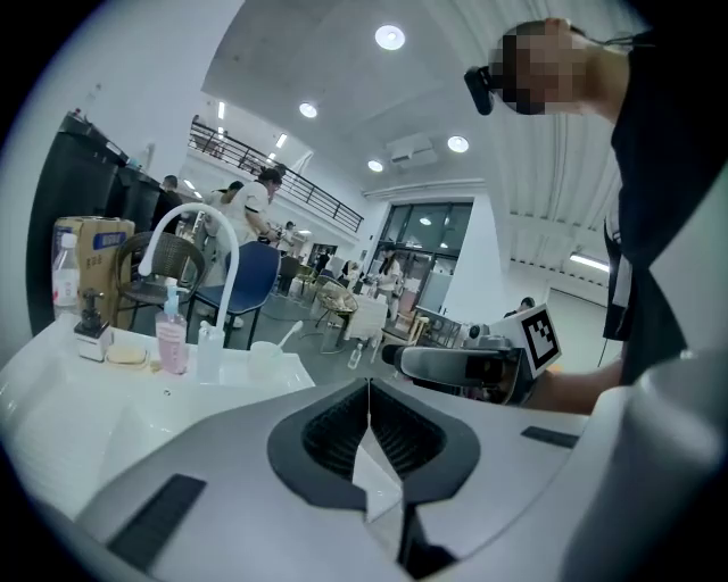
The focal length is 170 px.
Check the photo: how much farther is point [340, 240] than the railed balcony @ [306, 192] in meters? Answer: 1.26 metres
Give the depth of point [451, 223] relative to the camera. Answer in meters. Answer: 4.71 metres
Tell me the distance from the viewpoint to point [491, 239]. Answer in meters. Answer: 3.57 metres
the depth at point [311, 256] in meters? Answer: 6.17 metres
What's the z-distance of point [394, 230] from the camera in meters? Answer: 6.08 metres
how far away is point [463, 200] from the camera in this shot
Answer in meters. Answer: 4.38 metres
For this image, determine the depth of point [367, 258]. Answer in meters. Answer: 6.26 metres
